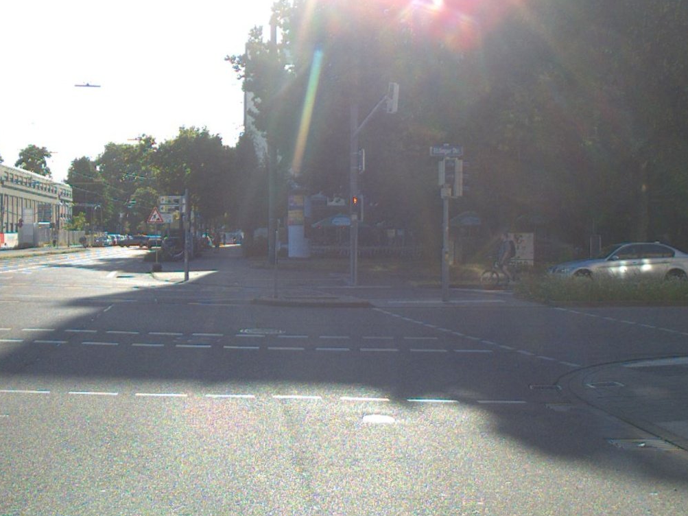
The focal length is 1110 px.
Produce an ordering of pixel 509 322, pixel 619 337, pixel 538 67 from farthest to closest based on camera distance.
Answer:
1. pixel 538 67
2. pixel 509 322
3. pixel 619 337

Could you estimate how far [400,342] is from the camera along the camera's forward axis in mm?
17440

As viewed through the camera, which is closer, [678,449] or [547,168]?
[678,449]

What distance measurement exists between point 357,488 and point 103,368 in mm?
6881

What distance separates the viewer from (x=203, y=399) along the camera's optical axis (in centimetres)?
1096

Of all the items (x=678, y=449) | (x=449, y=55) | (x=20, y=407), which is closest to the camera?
(x=678, y=449)

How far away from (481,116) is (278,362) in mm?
29949

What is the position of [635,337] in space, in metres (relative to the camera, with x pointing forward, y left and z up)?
(18.57, -4.77, -1.25)

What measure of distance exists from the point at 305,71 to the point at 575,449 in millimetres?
42471

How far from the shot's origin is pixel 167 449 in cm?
823

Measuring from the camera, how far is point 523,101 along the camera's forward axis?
42.1 m

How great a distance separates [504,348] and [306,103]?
109 ft

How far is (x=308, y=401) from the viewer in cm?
1098

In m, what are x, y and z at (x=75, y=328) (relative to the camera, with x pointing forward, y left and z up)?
(18.40, 4.52, -1.13)

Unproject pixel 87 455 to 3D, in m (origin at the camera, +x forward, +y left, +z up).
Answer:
(7.98, 1.87, -1.37)

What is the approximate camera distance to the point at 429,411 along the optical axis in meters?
10.7

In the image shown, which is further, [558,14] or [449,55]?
[449,55]

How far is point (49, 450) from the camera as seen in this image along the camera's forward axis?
26.3 feet

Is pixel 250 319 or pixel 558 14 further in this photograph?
pixel 558 14

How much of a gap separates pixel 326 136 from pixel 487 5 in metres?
10.3

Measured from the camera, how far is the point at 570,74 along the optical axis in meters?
42.4

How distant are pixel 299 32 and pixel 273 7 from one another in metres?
2.21

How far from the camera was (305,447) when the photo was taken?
8681 millimetres
